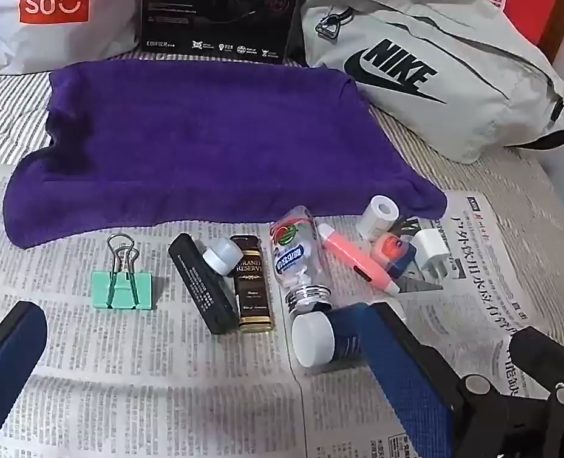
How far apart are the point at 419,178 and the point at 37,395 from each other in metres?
0.355

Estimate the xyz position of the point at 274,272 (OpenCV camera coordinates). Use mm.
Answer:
(-6, 34, 288)

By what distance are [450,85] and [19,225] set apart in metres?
0.475

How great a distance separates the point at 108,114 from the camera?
1.142 ft

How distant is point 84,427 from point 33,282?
0.116 meters

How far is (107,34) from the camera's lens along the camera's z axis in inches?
15.33

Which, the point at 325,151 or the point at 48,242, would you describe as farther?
the point at 325,151

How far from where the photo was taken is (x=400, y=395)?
0.289ft

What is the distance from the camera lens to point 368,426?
0.724 feet

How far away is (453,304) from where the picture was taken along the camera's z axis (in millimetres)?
311

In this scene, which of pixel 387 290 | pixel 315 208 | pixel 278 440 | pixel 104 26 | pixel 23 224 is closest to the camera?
pixel 278 440

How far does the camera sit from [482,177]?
18.16 inches

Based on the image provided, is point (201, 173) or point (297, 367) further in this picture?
point (201, 173)

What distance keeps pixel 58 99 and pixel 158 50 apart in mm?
205

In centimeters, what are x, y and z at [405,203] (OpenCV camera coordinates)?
(12.1, -2.3, 34.9)

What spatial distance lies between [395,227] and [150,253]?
227mm

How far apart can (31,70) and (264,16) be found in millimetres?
324

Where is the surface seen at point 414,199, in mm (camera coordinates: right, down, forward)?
(130, -26, 347)

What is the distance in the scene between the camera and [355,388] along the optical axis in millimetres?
235

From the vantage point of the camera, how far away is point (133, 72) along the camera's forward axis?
372 millimetres

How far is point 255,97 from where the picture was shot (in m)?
0.426

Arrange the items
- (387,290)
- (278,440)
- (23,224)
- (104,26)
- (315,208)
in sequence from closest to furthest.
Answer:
(278,440), (23,224), (387,290), (315,208), (104,26)

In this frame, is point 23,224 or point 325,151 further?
point 325,151
